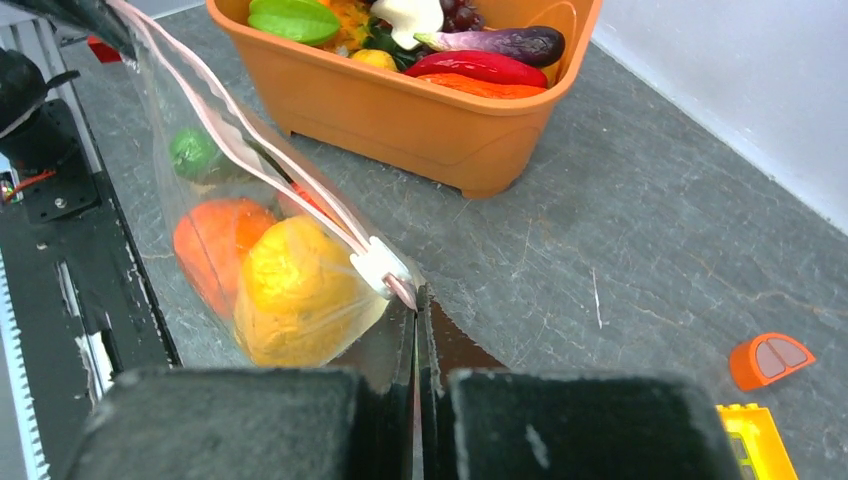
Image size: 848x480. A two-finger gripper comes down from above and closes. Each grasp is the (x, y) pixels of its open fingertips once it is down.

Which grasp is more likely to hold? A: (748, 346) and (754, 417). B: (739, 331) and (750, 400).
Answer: B

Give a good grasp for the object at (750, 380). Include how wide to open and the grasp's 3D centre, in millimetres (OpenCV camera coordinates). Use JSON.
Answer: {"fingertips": [[735, 333], [779, 389]], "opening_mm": 60, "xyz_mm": [331, 118, 423]}

